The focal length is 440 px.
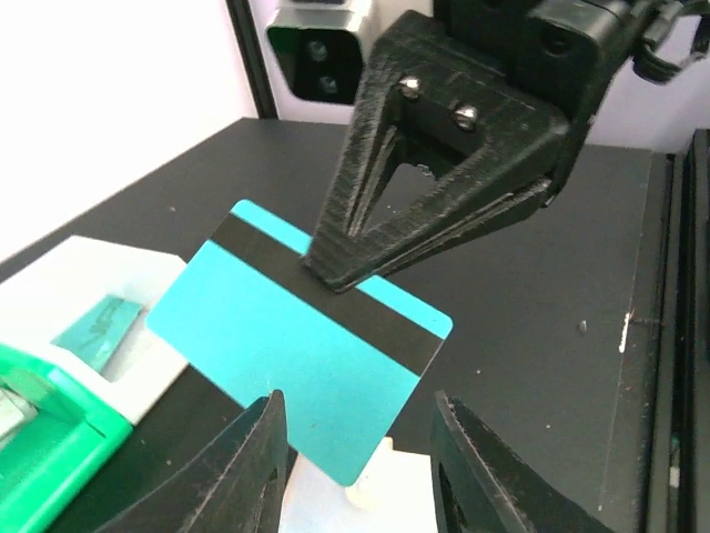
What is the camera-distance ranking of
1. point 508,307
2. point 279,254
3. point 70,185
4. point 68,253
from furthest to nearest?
point 70,185 > point 68,253 > point 508,307 > point 279,254

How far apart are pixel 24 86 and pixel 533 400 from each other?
2.266 feet

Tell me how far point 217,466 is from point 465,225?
101 millimetres

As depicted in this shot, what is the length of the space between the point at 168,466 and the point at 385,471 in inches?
6.09

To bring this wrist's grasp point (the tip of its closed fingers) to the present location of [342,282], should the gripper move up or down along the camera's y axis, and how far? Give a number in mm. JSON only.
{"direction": "up", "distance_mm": 29}

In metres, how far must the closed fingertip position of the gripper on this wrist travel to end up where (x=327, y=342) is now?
0.036

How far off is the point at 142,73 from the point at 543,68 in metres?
0.732

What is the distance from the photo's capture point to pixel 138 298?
0.426 m

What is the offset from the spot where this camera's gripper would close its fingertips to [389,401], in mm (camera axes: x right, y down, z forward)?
(9, 3, 24)

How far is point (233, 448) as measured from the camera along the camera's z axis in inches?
2.71

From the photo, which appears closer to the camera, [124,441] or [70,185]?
[124,441]

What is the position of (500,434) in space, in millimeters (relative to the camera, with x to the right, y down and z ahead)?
(96, 109, 288)

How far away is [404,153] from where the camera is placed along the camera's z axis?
16.3 centimetres

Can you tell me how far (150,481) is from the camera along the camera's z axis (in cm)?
29.8

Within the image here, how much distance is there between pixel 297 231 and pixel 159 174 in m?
0.648

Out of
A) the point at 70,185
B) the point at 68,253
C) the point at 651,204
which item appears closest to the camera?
the point at 68,253

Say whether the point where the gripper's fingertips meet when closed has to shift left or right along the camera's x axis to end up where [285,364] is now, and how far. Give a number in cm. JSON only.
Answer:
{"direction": "left", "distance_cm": 2.1}

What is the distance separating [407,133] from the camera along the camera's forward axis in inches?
6.06

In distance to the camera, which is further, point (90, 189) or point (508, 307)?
point (90, 189)

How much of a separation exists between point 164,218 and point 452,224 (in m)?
0.542

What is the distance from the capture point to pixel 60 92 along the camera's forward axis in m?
0.591

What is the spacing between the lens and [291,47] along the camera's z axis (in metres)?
0.177

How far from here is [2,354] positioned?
30.4cm

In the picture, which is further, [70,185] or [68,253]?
[70,185]

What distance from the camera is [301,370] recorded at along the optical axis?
0.417 feet

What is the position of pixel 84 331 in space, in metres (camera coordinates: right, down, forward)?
(-0.261, 0.059, 0.414)

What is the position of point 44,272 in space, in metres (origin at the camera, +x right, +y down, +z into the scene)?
(-0.286, 0.002, 0.395)
